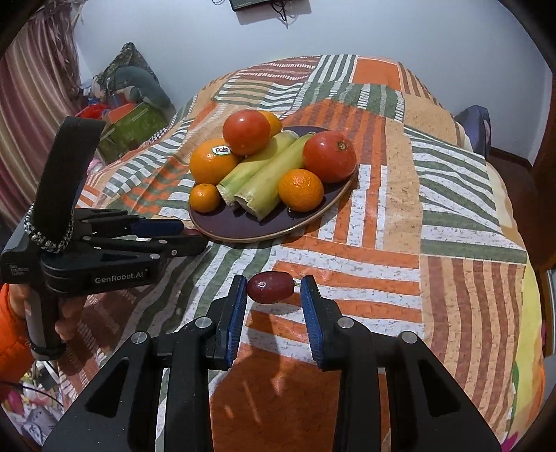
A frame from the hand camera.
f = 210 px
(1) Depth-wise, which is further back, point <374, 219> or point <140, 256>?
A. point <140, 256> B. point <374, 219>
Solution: B. point <374, 219>
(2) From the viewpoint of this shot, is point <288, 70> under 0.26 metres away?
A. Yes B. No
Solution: B. No
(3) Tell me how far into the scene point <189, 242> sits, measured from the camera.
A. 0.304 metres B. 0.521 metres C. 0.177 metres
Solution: C. 0.177 metres
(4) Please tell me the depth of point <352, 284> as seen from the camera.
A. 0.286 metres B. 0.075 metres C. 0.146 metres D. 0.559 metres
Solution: C. 0.146 metres
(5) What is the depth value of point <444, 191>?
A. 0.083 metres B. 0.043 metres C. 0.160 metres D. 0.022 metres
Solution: C. 0.160 metres
